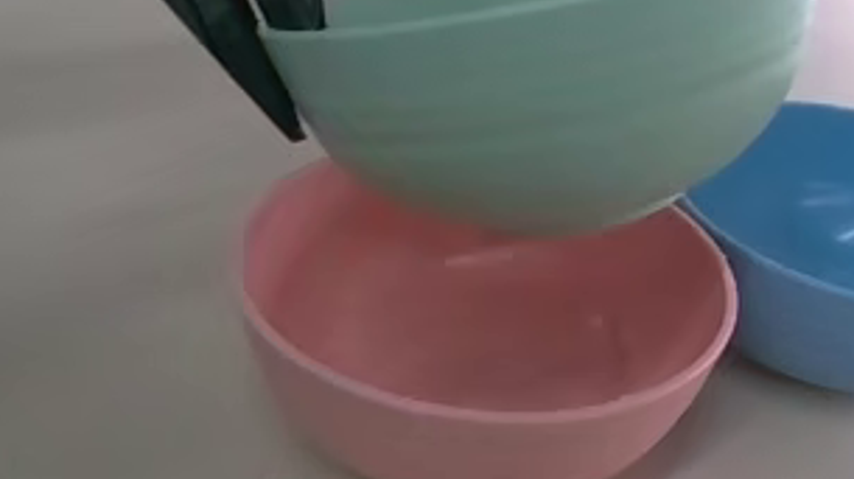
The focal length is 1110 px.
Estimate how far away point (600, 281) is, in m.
0.34
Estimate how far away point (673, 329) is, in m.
0.31
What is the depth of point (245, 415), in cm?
28.9
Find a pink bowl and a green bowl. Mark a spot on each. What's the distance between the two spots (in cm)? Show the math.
Pink bowl: at (474, 368), depth ≈ 31.6 cm
Green bowl: at (550, 88), depth ≈ 22.5 cm
Gap in the image plane ≈ 6.0 cm
Depth gap = 31.6 - 22.5 = 9.1 cm
Total distance = sqrt(gap in the image plane^2 + depth gap^2) = sqrt(6.0^2 + 9.1^2) = 10.9 cm
